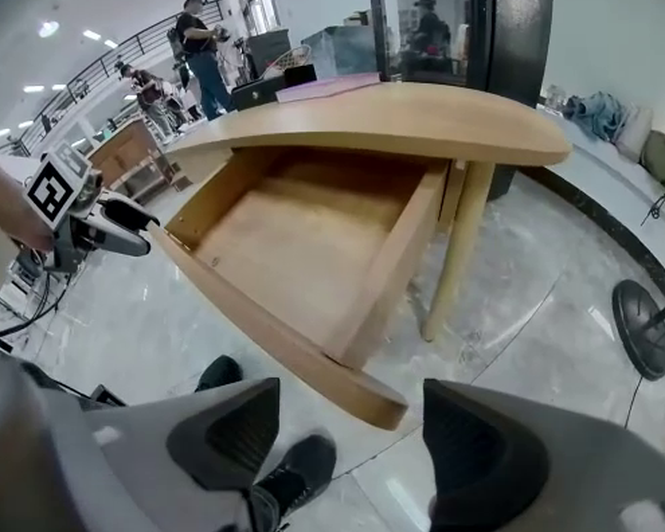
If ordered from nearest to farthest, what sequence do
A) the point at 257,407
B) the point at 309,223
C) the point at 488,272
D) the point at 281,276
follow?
the point at 257,407 → the point at 281,276 → the point at 309,223 → the point at 488,272

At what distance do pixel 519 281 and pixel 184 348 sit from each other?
1.124 m

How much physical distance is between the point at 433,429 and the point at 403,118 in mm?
252

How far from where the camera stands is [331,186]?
1.004 feet

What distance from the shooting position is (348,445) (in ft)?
1.157

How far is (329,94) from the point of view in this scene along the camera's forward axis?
362 mm

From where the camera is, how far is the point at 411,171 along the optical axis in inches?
11.09

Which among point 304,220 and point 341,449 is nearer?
point 304,220

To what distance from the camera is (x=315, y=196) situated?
0.300 m

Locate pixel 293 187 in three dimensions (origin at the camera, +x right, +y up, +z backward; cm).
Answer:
(-6.6, 13.1, -33.0)

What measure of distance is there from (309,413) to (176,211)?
0.493 meters

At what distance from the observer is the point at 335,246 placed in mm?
238

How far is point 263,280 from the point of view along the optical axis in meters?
0.238

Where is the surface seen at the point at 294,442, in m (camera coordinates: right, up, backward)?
(-0.095, -0.409, -0.375)

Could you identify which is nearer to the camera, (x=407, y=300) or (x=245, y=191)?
(x=245, y=191)

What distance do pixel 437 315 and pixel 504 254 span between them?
1.430ft

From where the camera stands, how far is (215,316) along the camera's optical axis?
0.641 metres

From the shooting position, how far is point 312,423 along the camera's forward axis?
396mm

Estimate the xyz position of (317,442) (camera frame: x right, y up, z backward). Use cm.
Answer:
(-3.8, -37.2, -34.3)

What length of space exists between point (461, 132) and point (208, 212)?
14.70 inches

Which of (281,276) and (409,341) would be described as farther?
(409,341)

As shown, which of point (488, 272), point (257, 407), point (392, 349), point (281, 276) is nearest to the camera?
point (257, 407)

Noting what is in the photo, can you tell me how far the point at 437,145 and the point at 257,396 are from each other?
0.637 feet
